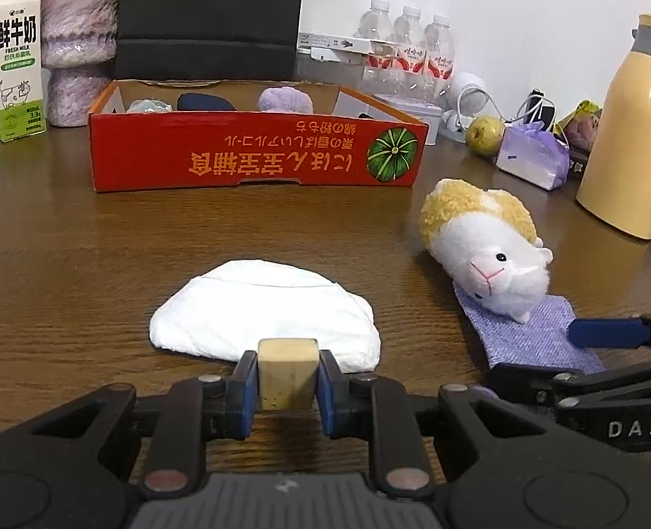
Prompt: What distance is pixel <317, 456> from the camera at (centimeters)? Tell me briefly.
Response: I'd say 15.3 centimetres.

Prompt: Compare the depth of pixel <625, 105> and pixel <636, 339>; which is closer to the camera? Tell me briefly.
Response: It looks like pixel <636, 339> is nearer.

Prompt: Let me know the depth of pixel <136, 32>. I need it in centimeters. Tell me briefly.
Response: Approximately 45.6 centimetres.

Prompt: Tell me the distance from the camera to pixel <118, 43>. I need it in centimeters. Tell me briefly.
Response: I'd estimate 45.5 centimetres.

Prompt: Give an estimate of the distance between pixel <186, 17> and pixel <625, 105>. I need it in centimeters. Tell me briefly.
Response: Estimated: 60.8 centimetres.

Prompt: Can you tell how far pixel <104, 189> is from the camera (centimeters)? Tell me briefly.
Response: Maybe 31.8 centimetres.

